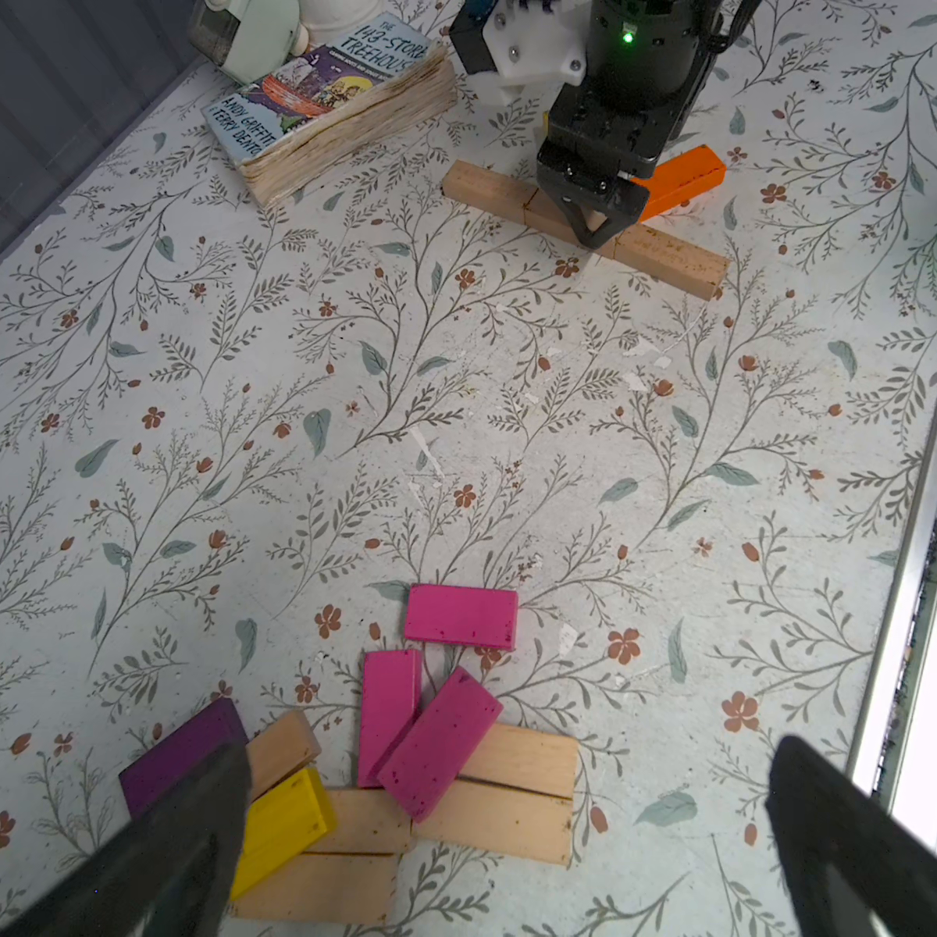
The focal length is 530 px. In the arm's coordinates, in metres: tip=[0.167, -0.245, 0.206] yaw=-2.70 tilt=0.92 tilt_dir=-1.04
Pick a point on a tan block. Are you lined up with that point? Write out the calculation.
Tan block: pixel (330, 889)
Where the gripper would land if lowered straight down: (548, 745)
Offset right in the picture ~ -0.103 m
Offset up in the picture ~ -0.055 m
Picture right, in the arm's axes = (cos(yaw), sin(yaw)) = (cos(-2.70), sin(-2.70)) = (-0.904, -0.427)
Picture up, in the arm's axes = (-sin(yaw), cos(yaw)) = (0.427, -0.904)
Move = offset right * picture right + offset up * picture up = -0.103 * (-0.904, -0.427) + (-0.055) * (0.427, -0.904) = (0.070, 0.094) m
New position = tip + move = (0.167, -0.245) + (0.070, 0.094) = (0.237, -0.151) m
Distance to move = sqrt(0.070**2 + 0.094**2) = 0.117 m
Lined up (within 0.02 m)? 0.117 >= 0.02, so no
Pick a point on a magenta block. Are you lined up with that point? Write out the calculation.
Magenta block: pixel (429, 756)
Where the gripper would land if lowered straight down: (548, 745)
Offset right in the picture ~ -0.055 m
Offset up in the picture ~ -0.004 m
Picture right, in the arm's axes = (cos(yaw), sin(yaw)) = (cos(-2.70), sin(-2.70)) = (-0.904, -0.427)
Picture up, in the arm's axes = (-sin(yaw), cos(yaw)) = (0.427, -0.904)
Move = offset right * picture right + offset up * picture up = -0.055 * (-0.904, -0.427) + (-0.004) * (0.427, -0.904) = (0.048, 0.027) m
New position = tip + move = (0.167, -0.245) + (0.048, 0.027) = (0.215, -0.218) m
Distance to move = sqrt(0.048**2 + 0.027**2) = 0.055 m
Lined up (within 0.02 m)? 0.055 >= 0.02, so no
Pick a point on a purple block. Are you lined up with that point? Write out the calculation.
Purple block: pixel (158, 769)
Where the gripper would land if lowered straight down: (548, 745)
Offset right in the picture ~ -0.202 m
Offset up in the picture ~ -0.010 m
Picture right, in the arm's axes = (cos(yaw), sin(yaw)) = (cos(-2.70), sin(-2.70)) = (-0.904, -0.427)
Picture up, in the arm's axes = (-sin(yaw), cos(yaw)) = (0.427, -0.904)
Move = offset right * picture right + offset up * picture up = -0.202 * (-0.904, -0.427) + (-0.010) * (0.427, -0.904) = (0.178, 0.095) m
New position = tip + move = (0.167, -0.245) + (0.178, 0.095) = (0.345, -0.150) m
Distance to move = sqrt(0.178**2 + 0.095**2) = 0.202 m
Lined up (within 0.02 m)? 0.202 >= 0.02, so no
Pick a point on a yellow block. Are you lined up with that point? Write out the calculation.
Yellow block: pixel (289, 817)
Where the gripper would land if lowered straight down: (548, 745)
Offset right in the picture ~ -0.120 m
Offset up in the picture ~ -0.027 m
Picture right, in the arm's axes = (cos(yaw), sin(yaw)) = (cos(-2.70), sin(-2.70)) = (-0.904, -0.427)
Picture up, in the arm's axes = (-sin(yaw), cos(yaw)) = (0.427, -0.904)
Move = offset right * picture right + offset up * picture up = -0.120 * (-0.904, -0.427) + (-0.027) * (0.427, -0.904) = (0.097, 0.076) m
New position = tip + move = (0.167, -0.245) + (0.097, 0.076) = (0.264, -0.169) m
Distance to move = sqrt(0.097**2 + 0.076**2) = 0.123 m
Lined up (within 0.02 m)? 0.123 >= 0.02, so no
